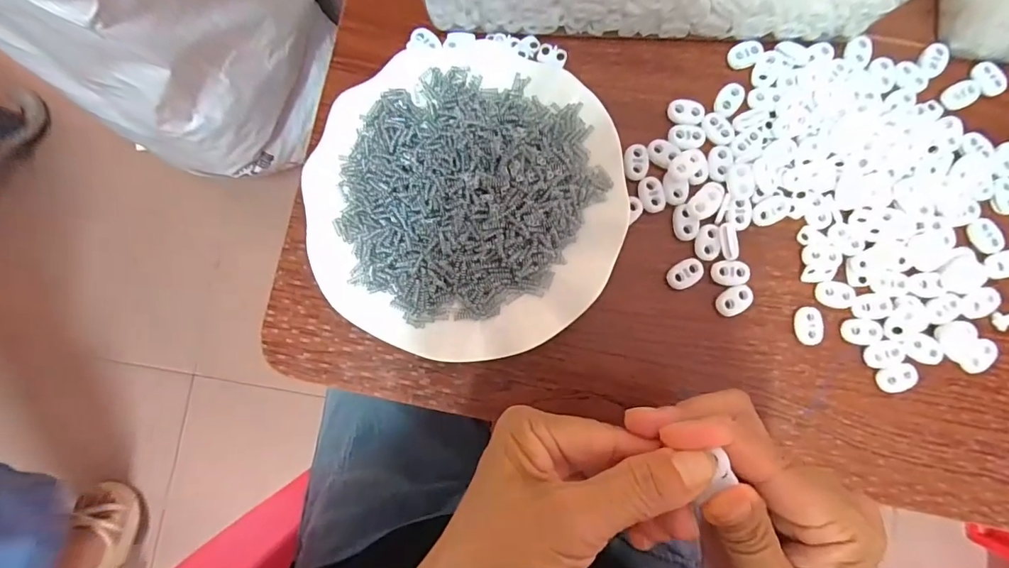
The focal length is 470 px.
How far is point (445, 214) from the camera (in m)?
0.275
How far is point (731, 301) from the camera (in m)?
0.287
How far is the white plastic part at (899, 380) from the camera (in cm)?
28.2
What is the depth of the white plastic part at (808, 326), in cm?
28.7
